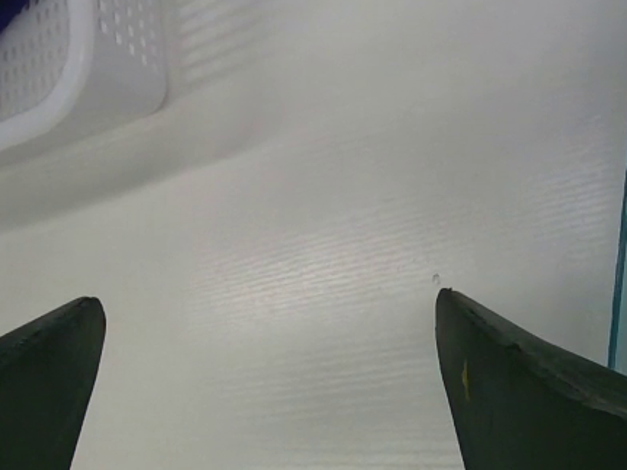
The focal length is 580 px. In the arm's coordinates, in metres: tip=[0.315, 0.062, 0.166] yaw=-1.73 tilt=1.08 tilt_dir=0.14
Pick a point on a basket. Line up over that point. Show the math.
Basket: at (76, 67)
Going straight down, the gripper lands at: (424, 306)
Offset right in the picture ≈ -0.113 m
Offset up in the picture ≈ 0.101 m
Picture right, in the arm's axes = (cos(yaw), sin(yaw)) = (cos(-1.73), sin(-1.73)) = (-0.159, -0.987)
Picture up, in the arm's axes = (-sin(yaw), cos(yaw)) = (0.987, -0.159)
Move = offset right × picture right + offset up × picture up = -0.113 × (-0.159, -0.987) + 0.101 × (0.987, -0.159) = (0.118, 0.095) m
New position = tip + move = (0.315, 0.062) + (0.118, 0.095) = (0.433, 0.157) m
Distance to move = √(0.118² + 0.095²) = 0.151 m
Lined up already (within 0.02 m)? 0.151 ≥ 0.02, so no
